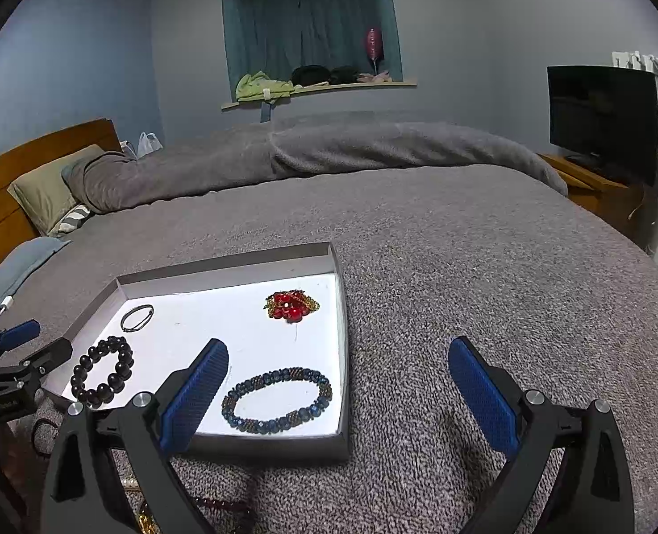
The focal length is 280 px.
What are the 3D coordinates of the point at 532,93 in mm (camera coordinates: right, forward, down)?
(1332, 1157, -1144)

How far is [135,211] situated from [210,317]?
775 millimetres

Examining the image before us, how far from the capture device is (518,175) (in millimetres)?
513

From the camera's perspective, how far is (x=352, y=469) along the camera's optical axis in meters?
0.115

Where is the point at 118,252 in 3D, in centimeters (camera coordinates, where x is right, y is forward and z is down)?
(-45.1, 46.4, -3.0)

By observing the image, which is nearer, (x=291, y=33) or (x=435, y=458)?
(x=435, y=458)

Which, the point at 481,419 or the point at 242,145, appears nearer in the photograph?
the point at 481,419

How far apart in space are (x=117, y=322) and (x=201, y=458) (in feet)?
0.746

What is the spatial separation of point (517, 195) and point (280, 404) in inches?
19.83

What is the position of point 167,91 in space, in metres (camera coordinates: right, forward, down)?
(-1.475, 1.795, -1.584)

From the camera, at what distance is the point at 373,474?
11.1cm

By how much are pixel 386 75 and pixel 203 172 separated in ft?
6.391

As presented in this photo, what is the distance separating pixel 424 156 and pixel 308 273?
51.3cm

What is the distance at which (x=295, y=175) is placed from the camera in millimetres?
683

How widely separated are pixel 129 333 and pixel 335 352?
230 mm

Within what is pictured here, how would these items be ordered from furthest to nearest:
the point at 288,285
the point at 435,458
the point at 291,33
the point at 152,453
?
the point at 291,33, the point at 288,285, the point at 435,458, the point at 152,453

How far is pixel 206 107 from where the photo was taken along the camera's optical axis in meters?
1.922

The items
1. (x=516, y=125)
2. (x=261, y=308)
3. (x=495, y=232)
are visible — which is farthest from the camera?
(x=516, y=125)

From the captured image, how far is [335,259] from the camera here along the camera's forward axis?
24.8 cm

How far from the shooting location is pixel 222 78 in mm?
1789

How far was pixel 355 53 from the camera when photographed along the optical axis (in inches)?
83.20

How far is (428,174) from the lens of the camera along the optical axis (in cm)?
55.8

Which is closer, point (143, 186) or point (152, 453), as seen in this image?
point (152, 453)
